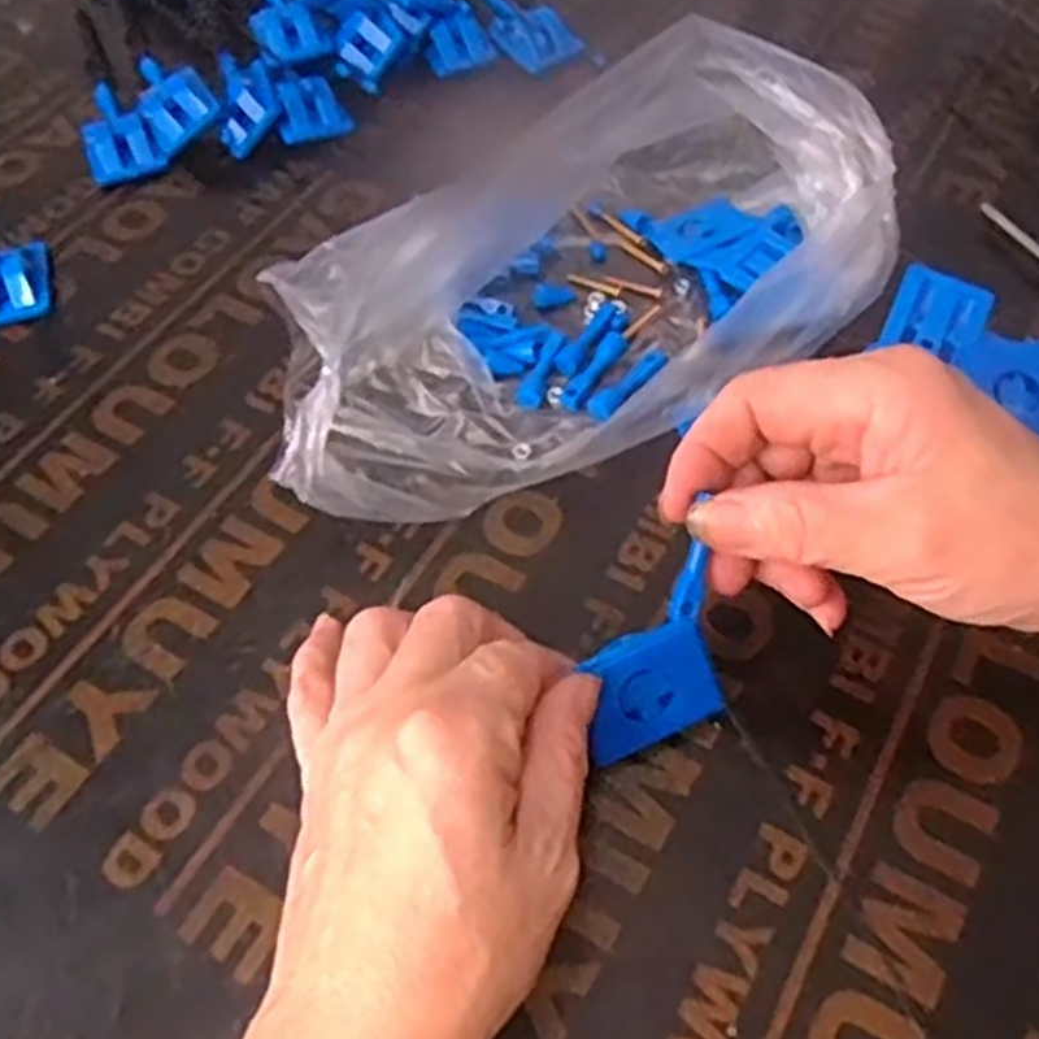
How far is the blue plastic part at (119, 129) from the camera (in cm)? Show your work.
Edge pixels: (96, 86), (151, 177)
Actual size ≈ 5.3 cm
Size in pixels = √((151 - 96)² + (177 - 86)²) = 106 px
Focal length ≈ 1040 px
Distance from the camera = focal length × actual size / size in pixels = 1040 × 5.3 / 106 = 52.0 cm
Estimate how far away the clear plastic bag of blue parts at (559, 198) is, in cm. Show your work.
Edge pixels: (270, 475), (873, 112)
Actual size ≈ 26.8 cm
Size in pixels = √((873 - 270)² + (475 - 112)²) = 704 px
Distance from the camera = focal length × actual size / size in pixels = 1040 × 26.8 / 704 = 39.6 cm
